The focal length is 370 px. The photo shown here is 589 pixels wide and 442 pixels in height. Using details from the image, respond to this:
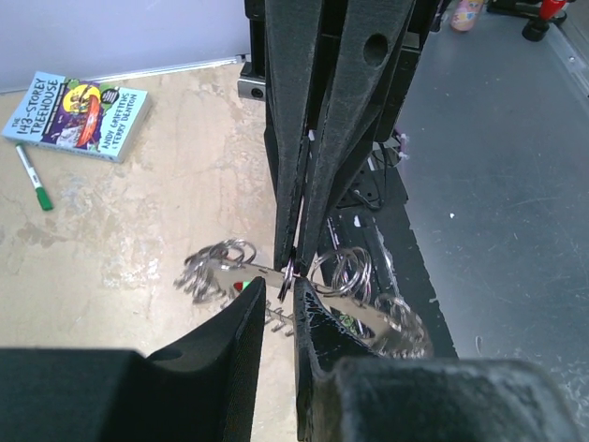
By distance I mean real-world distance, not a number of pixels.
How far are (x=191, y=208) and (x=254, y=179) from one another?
0.104 metres

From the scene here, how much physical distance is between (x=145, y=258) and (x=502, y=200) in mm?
532

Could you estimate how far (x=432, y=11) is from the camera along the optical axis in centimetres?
14.0

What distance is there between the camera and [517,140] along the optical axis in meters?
0.594

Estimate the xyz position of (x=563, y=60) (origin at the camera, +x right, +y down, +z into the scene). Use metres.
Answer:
(0.509, -0.304, 0.677)

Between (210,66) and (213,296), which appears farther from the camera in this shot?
(210,66)

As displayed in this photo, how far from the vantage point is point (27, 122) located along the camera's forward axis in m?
0.589

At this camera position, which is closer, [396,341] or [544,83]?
[396,341]

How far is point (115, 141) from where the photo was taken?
57.4 cm

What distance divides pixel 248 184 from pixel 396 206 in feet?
0.743

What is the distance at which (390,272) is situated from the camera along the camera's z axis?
497mm

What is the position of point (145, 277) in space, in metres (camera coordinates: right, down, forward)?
(-0.204, 0.077, 0.499)

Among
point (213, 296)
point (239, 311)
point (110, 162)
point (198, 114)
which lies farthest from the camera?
point (198, 114)

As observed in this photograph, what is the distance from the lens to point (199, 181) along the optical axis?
1.855 ft

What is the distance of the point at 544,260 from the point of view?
504 millimetres

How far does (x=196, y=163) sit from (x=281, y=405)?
14.70 inches

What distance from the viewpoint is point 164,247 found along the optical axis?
518 mm
